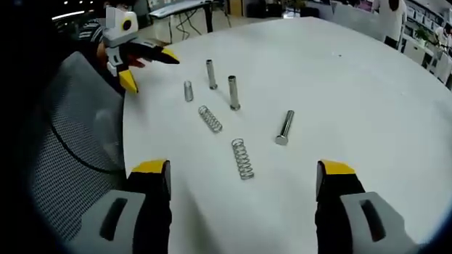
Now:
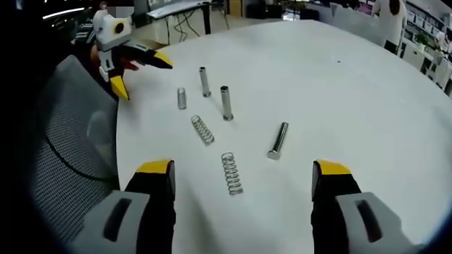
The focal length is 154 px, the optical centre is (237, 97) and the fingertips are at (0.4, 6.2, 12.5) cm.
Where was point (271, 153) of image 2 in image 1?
[279, 138]
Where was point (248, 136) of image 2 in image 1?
[255, 123]
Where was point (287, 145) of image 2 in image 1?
[293, 132]
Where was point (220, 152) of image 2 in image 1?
[230, 139]
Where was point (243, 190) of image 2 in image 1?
[254, 175]
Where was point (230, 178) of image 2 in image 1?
[241, 163]
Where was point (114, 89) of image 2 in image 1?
[123, 83]
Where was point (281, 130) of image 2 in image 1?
[287, 117]
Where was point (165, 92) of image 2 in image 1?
[172, 86]
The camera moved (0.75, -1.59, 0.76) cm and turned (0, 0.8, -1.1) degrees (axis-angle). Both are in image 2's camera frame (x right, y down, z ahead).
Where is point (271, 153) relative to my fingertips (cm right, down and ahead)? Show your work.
Match in image 1: (279, 138)
Lens distortion: too large to triangulate
Estimated depth: about 18.2 cm
Right of the camera: about 4.3 cm
Down from the camera: about 7.1 cm
Offset = (right, down, depth) - fingertips = (4.3, 7.1, 18.2) - (0.4, 6.2, 12.5) = (3.9, 0.9, 5.7) cm
Would closing now pinch that exact spot? no
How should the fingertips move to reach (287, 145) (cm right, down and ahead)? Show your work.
Match in image 1: (293, 132)
Lens distortion: too large to triangulate
Estimated depth: about 19.8 cm
Right of the camera: about 6.9 cm
Down from the camera: about 6.7 cm
Offset = (right, down, depth) - fingertips = (6.9, 6.7, 19.8) - (0.4, 6.2, 12.5) = (6.5, 0.5, 7.3) cm
Would closing now pinch that exact spot? no
